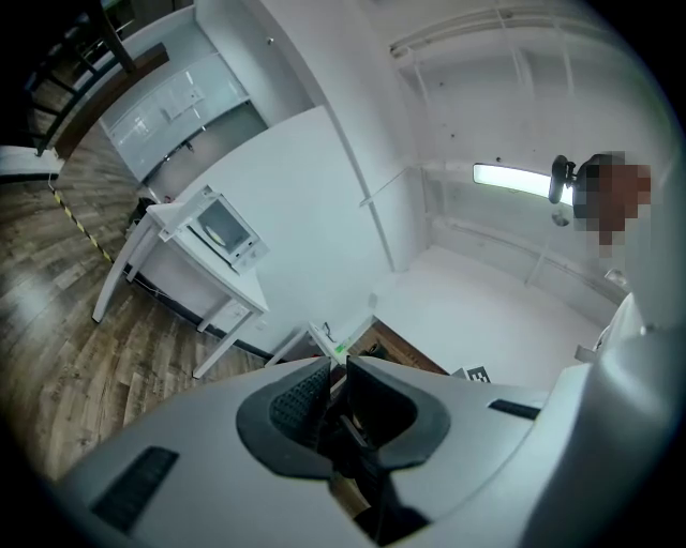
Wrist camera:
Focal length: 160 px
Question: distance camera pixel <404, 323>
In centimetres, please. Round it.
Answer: 208cm

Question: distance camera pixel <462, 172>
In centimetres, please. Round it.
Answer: 152cm

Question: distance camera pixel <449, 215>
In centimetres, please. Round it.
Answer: 212cm

